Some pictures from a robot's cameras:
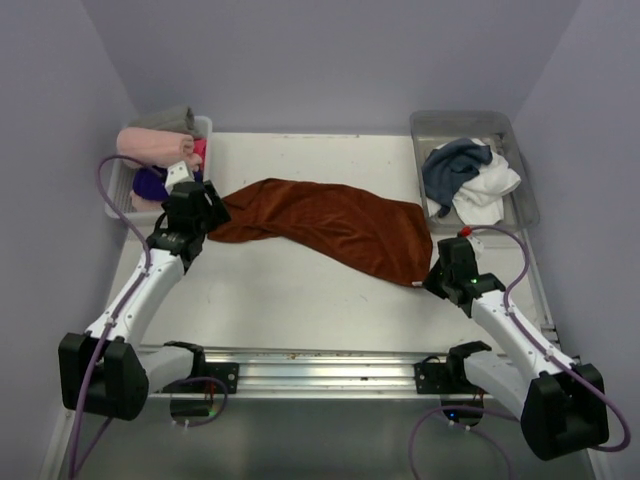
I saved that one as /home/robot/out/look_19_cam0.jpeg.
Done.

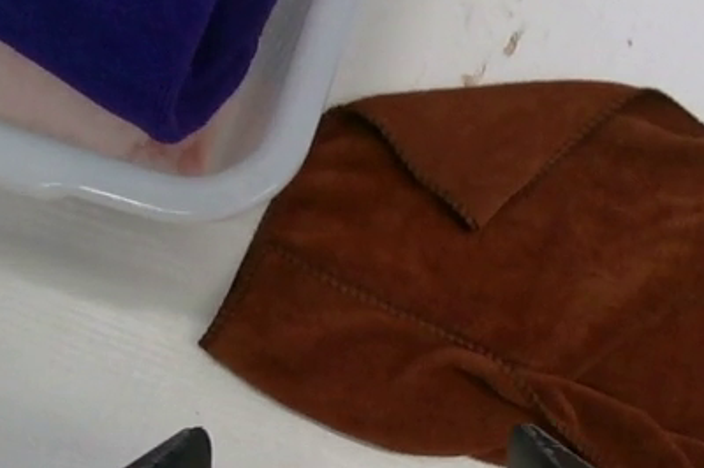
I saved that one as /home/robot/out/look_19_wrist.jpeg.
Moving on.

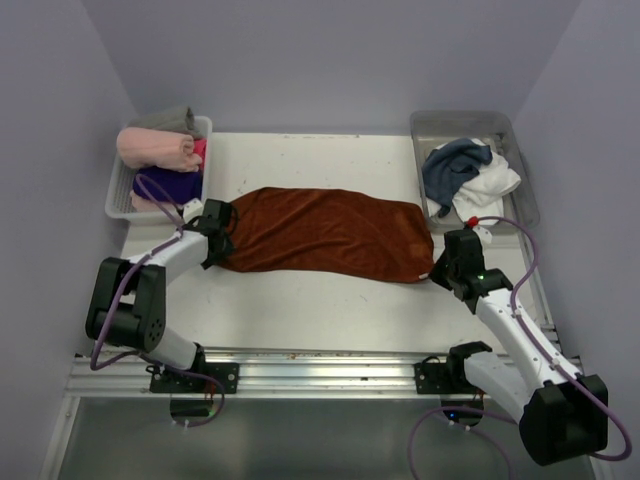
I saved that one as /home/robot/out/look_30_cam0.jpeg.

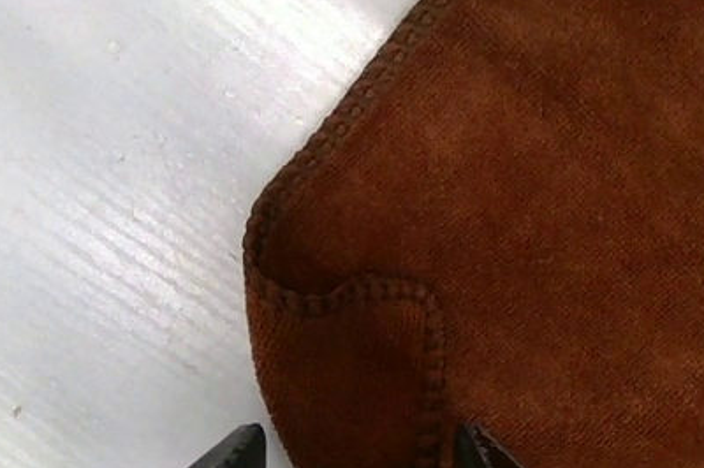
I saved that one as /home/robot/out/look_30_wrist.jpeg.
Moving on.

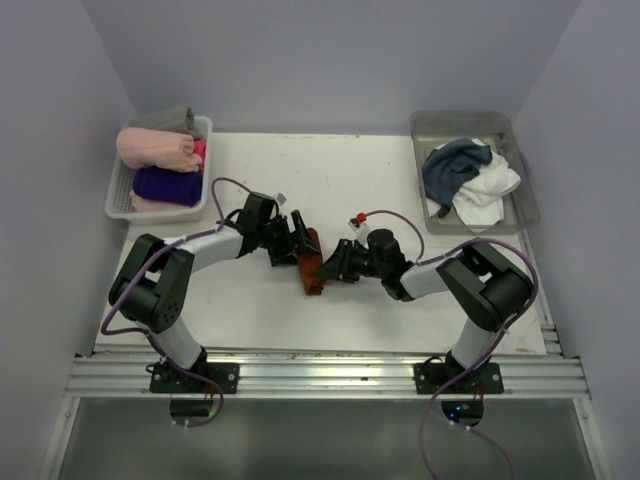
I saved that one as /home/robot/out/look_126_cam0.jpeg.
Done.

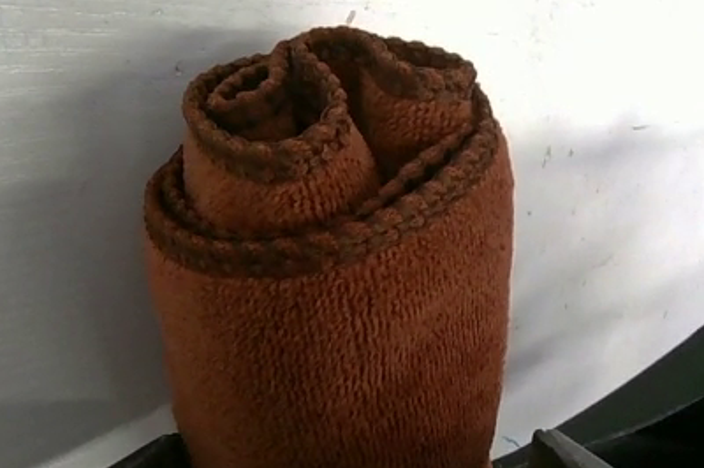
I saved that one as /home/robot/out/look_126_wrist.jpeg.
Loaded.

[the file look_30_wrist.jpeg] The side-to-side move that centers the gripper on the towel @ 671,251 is 70 mm to the right.
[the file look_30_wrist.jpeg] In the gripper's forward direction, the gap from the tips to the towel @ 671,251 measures 35 mm.
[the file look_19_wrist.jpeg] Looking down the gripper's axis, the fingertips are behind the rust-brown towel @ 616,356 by 129 mm.
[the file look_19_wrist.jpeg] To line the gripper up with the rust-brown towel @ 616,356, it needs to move 115 mm to the right.
